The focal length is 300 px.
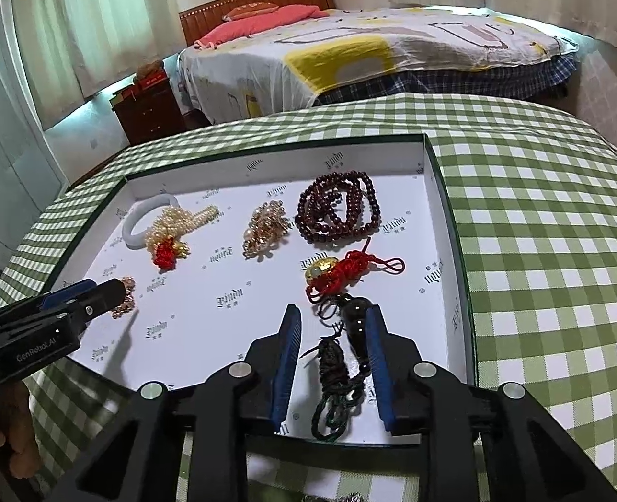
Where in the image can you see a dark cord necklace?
(333, 383)

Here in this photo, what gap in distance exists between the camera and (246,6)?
5.196 feet

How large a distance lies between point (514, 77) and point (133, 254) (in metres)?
1.06

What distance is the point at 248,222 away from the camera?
233 mm

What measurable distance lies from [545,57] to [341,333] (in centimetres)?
126.9

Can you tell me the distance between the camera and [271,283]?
0.610 feet

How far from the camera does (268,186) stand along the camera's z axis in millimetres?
260

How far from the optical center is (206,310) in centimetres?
18.2

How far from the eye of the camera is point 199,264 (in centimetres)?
21.3

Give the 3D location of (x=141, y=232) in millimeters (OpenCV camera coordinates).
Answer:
(-155, -16, 243)

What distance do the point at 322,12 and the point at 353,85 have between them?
185.9 cm

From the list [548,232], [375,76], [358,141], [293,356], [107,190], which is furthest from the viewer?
[375,76]

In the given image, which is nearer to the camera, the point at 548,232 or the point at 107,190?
the point at 548,232

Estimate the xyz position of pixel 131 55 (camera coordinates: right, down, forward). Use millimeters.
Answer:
(-1395, -1453, 1587)

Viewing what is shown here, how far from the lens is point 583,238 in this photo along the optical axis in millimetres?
146

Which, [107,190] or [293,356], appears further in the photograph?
[107,190]

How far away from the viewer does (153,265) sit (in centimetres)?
22.6

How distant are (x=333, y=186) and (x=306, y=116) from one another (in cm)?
22.5
